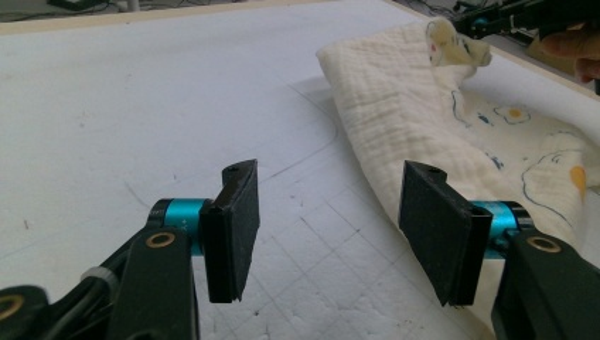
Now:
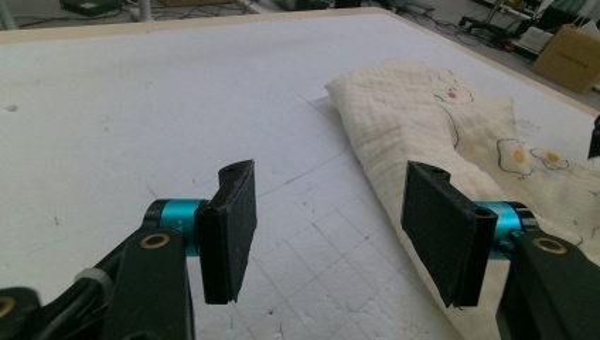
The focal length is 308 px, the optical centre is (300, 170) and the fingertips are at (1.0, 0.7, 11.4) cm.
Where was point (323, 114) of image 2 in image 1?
[312, 102]
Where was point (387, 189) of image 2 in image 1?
[381, 177]
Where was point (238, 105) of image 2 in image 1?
[222, 96]
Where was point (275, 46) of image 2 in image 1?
[262, 33]
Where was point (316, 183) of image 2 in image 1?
[305, 175]
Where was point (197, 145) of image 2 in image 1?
[179, 139]
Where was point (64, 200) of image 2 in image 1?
[35, 202]
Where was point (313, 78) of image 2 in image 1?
[301, 65]
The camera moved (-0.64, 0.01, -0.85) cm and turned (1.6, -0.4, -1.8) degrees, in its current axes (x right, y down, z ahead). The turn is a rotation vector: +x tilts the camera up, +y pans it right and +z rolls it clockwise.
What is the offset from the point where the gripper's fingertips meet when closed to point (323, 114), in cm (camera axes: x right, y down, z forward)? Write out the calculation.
Same point in image 1: (312, 102)
Lens distortion: small
Without the rotation = (312, 102) rotated by (-1.6, 0.4, 1.8) degrees = (316, 111)
Shift in x = 316 - 323 = -7 px, too small to triangulate
Depth by eye: about 25.7 cm
Right of the camera = (x - centre x) * depth / focal length = (323 - 300) * 25.7 / 308 = 1.9 cm
Down from the camera = (y - centre y) * depth / focal length = (114 - 170) * 25.7 / 308 = -4.7 cm
From the fingertips = (right, down, depth) - fingertips = (1.9, -4.7, 25.7) - (1.0, 0.7, 11.4) = (0.9, -5.4, 14.3) cm
Would closing now pinch that exact spot? no
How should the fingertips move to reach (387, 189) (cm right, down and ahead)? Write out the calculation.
Same point in image 1: (381, 177)
Lens distortion: small
Without the rotation = (381, 177) rotated by (-1.6, 0.4, 1.8) degrees = (383, 188)
Shift in x = 383 - 387 = -4 px, too small to triangulate
Depth by eye: about 18.8 cm
Right of the camera = (x - centre x) * depth / focal length = (387 - 300) * 18.8 / 308 = 5.3 cm
Down from the camera = (y - centre y) * depth / focal length = (189 - 170) * 18.8 / 308 = 1.2 cm
From the fingertips = (right, down, depth) - fingertips = (5.3, 1.2, 18.8) - (1.0, 0.7, 11.4) = (4.3, 0.5, 7.4) cm
Would closing now pinch that exact spot? no
